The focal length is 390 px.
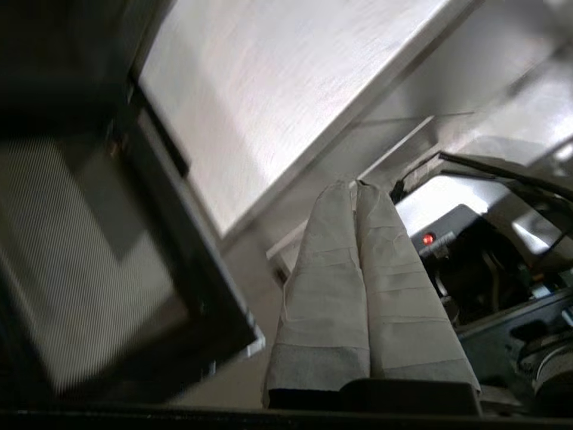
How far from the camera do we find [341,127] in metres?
0.382

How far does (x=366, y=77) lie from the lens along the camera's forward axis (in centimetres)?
33.2

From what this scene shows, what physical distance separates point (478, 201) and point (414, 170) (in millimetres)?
255

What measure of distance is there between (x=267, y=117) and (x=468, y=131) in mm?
846

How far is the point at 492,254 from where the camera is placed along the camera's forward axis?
0.907 meters

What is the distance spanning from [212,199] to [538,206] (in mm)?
728

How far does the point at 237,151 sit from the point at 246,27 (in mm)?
133

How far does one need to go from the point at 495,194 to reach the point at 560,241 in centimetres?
16.9

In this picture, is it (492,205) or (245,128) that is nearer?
(245,128)

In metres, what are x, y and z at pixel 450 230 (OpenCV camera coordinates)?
(0.419, 0.039, 0.950)

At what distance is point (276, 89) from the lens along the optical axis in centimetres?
39.7

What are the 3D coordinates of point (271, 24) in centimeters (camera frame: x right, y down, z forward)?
(-1.4, -18.8, 38.1)

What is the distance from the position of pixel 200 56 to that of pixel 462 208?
28.20 inches

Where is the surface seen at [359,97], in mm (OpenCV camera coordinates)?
(66, -107, 344)

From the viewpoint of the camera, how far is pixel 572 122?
89.9 cm

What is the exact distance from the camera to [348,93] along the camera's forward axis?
346mm

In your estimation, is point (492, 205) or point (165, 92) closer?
point (165, 92)

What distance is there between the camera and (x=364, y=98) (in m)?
0.353

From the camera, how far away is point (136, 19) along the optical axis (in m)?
0.428

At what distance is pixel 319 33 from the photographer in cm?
35.0

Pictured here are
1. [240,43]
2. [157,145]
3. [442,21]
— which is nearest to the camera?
[442,21]

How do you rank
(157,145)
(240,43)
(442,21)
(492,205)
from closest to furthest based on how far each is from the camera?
(442,21) → (240,43) → (157,145) → (492,205)

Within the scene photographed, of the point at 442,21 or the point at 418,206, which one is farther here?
the point at 418,206
